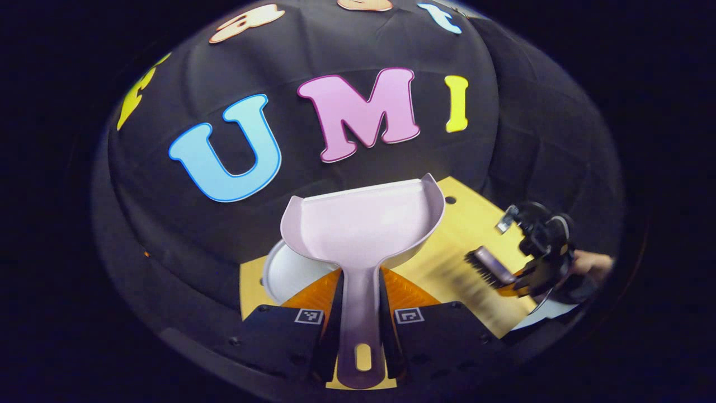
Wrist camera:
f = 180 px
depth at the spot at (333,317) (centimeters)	8
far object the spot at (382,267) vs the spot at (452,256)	spot at (452,256)
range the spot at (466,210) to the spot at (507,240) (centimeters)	21
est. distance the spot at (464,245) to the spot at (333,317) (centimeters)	53
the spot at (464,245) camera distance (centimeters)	47
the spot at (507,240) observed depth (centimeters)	44
